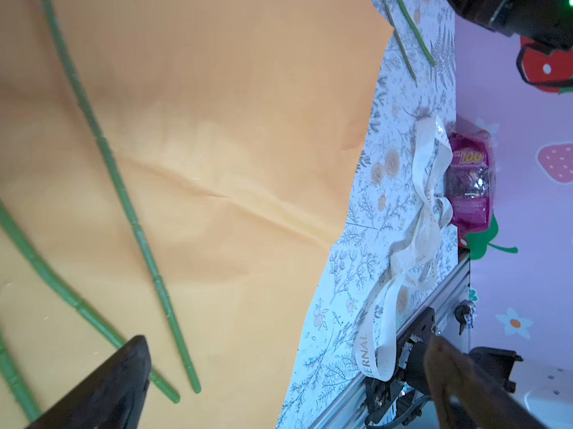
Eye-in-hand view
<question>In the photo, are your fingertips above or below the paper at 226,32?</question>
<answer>below</answer>
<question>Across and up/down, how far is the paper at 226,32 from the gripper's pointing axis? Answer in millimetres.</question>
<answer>left: 46 millimetres and up: 91 millimetres</answer>
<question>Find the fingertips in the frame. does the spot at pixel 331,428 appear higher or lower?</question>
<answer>lower</answer>
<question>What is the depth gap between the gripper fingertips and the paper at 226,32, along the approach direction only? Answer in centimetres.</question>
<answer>about 18.3 centimetres</answer>
